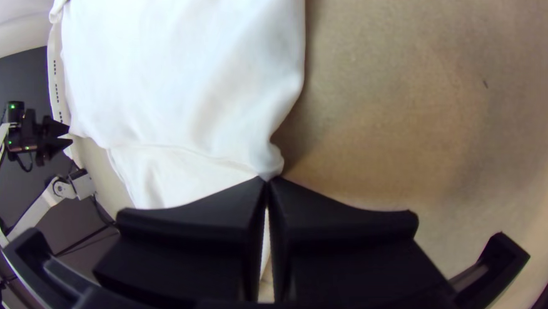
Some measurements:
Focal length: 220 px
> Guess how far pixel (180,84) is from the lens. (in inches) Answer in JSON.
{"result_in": 4.5}
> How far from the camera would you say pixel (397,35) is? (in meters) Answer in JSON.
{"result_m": 0.063}
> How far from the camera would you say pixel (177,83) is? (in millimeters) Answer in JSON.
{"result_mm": 115}
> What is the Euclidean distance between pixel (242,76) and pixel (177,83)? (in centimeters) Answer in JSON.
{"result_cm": 5.0}
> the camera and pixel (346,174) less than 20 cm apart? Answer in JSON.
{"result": true}
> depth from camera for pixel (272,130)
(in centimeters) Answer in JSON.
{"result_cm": 9.8}
